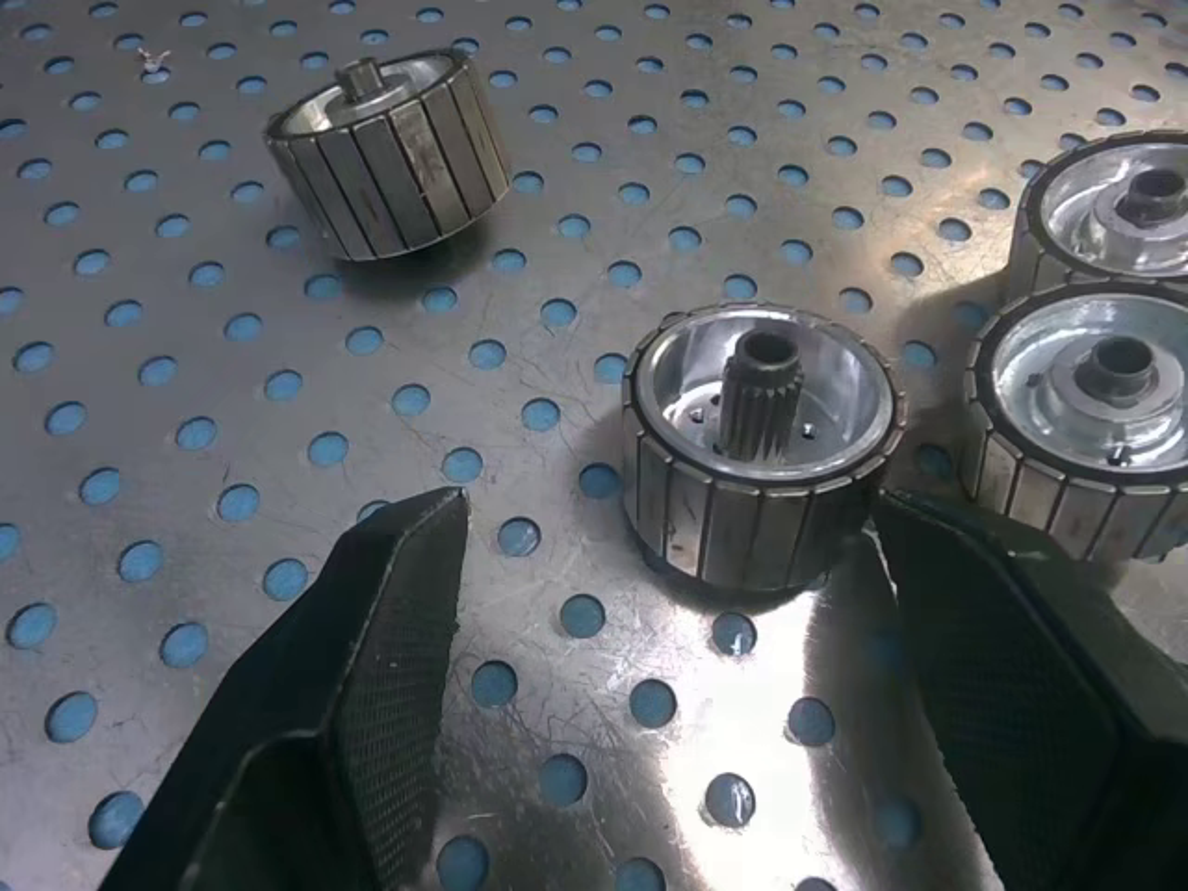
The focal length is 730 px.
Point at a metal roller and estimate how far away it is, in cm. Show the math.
Pixel: (394, 156)
Edges: (301, 199), (487, 106)
Size in the image = sqrt((487 - 301)^2 + (199 - 106)^2) = 208 px
Actual size: about 3.4 cm
Distance from the camera = focal length * actual size / size in the image = 730 * 3.4 / 208 = 11.9 cm
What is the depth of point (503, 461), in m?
0.114
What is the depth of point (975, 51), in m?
0.171
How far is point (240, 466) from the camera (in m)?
0.112
